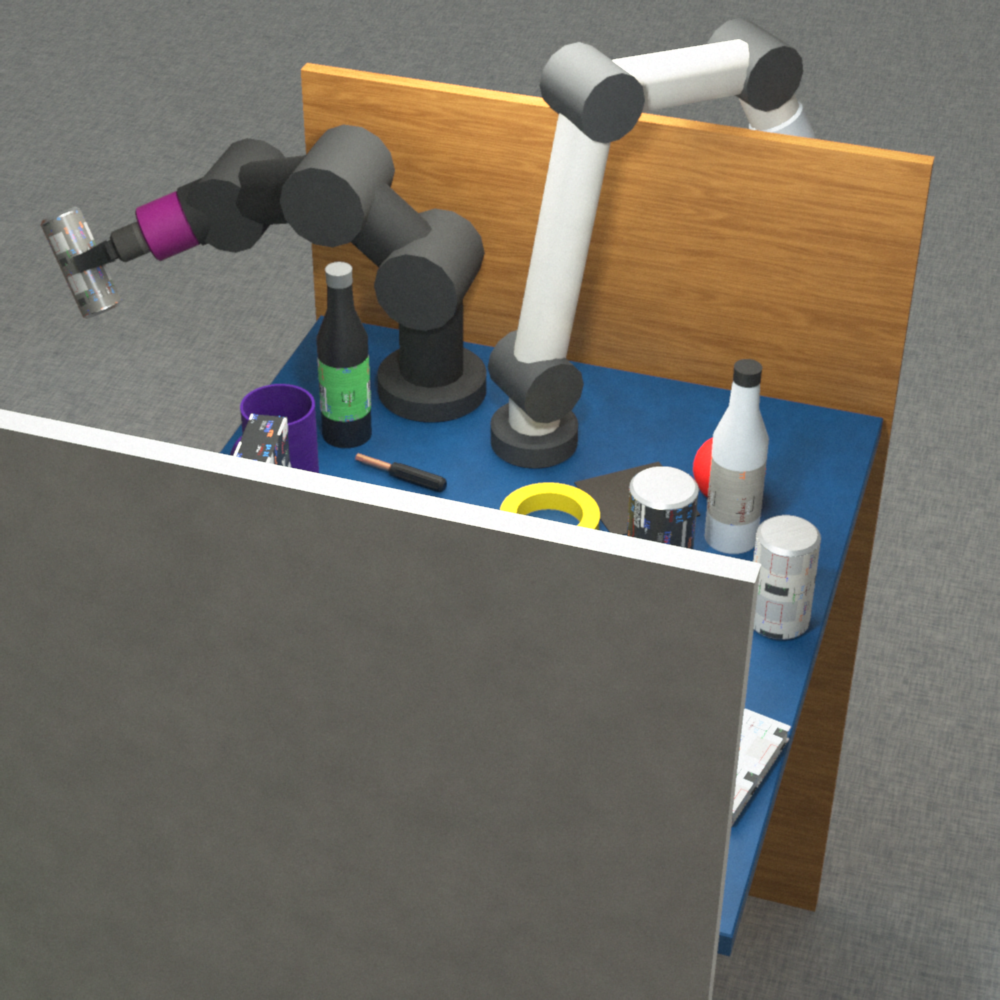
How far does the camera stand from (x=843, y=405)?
2424 mm

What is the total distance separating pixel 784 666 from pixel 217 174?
3.058 feet

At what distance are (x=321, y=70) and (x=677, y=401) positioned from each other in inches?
23.36

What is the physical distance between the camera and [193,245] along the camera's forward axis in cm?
246.4

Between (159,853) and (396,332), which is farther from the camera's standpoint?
(396,332)

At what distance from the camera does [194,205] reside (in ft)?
7.968

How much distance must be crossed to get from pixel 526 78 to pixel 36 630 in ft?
12.847

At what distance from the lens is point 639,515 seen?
6.910ft

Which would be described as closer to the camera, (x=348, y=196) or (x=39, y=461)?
(x=39, y=461)

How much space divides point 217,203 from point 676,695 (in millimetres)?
1259

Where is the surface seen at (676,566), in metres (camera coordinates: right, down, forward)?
(0.116, 0.044, 1.293)

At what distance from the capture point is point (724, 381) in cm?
245.7

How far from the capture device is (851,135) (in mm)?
4978

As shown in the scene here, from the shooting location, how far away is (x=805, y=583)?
203.5cm

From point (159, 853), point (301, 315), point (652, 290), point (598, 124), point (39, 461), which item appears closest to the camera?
point (39, 461)

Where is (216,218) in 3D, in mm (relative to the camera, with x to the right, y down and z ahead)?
(-351, -349, 2431)

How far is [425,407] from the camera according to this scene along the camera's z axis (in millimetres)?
2373
